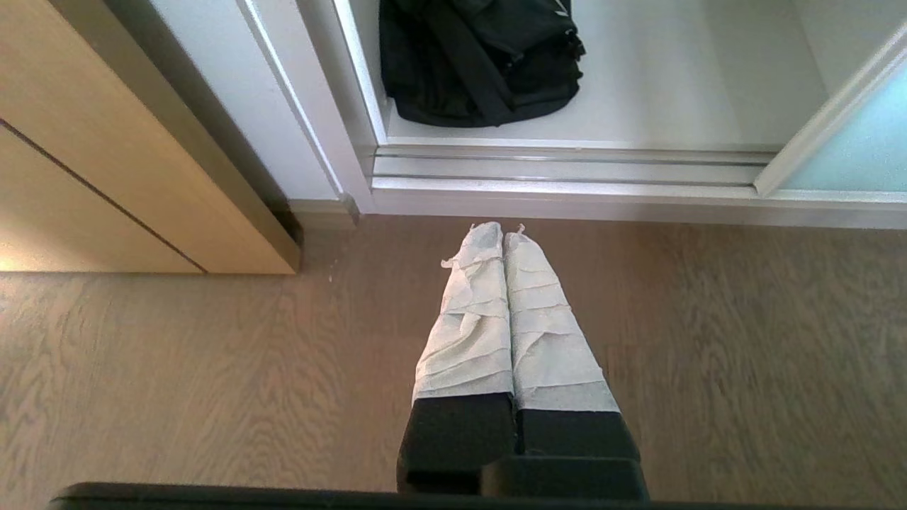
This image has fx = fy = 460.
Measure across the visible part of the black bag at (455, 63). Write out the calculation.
Actual size ≈ 33.7 cm
Endpoints: (381, 63), (577, 63)
Apparent size = 577 − 381 = 196 px
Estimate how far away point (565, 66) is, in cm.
78.1
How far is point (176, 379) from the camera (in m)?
0.720
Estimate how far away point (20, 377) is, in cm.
73.1
